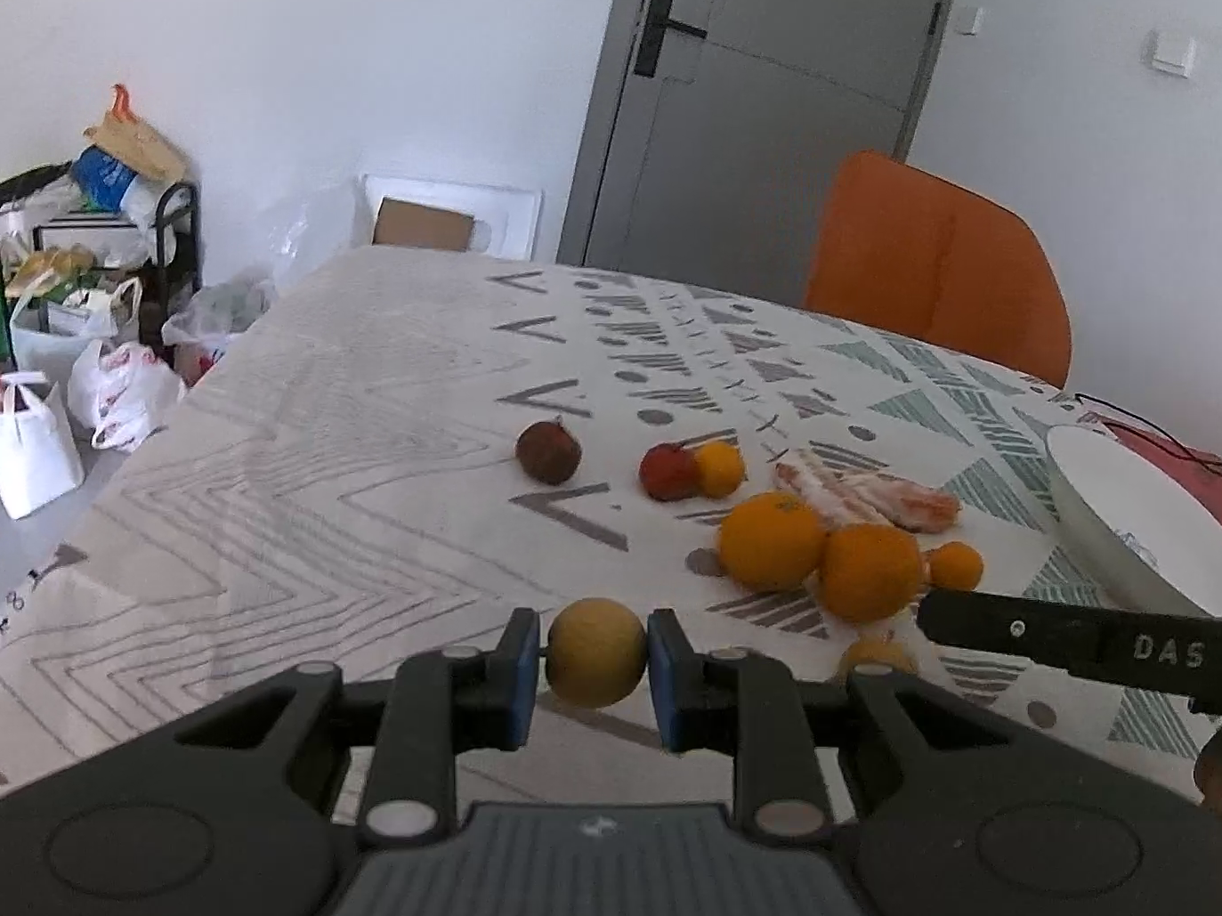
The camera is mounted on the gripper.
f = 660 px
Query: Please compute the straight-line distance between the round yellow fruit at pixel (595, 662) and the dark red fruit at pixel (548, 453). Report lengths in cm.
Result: 13.3 cm
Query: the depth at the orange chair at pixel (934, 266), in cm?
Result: 79.4 cm
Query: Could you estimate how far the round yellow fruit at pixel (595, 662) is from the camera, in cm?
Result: 13.0 cm
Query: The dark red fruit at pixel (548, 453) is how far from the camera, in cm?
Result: 25.4 cm
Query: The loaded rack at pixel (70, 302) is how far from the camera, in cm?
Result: 111.1 cm
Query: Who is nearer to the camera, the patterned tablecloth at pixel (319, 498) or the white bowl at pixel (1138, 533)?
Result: The patterned tablecloth
